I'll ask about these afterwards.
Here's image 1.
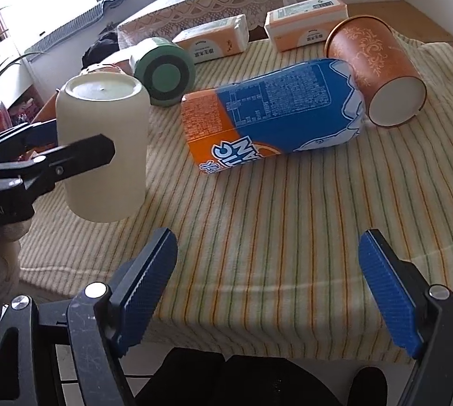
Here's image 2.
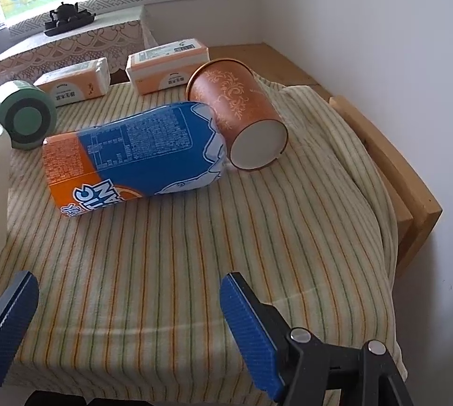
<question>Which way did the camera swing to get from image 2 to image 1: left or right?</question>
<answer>Left.</answer>
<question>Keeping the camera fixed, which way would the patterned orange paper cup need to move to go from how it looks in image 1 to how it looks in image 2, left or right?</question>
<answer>Left.</answer>
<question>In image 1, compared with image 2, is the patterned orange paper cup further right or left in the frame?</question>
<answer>Right.</answer>
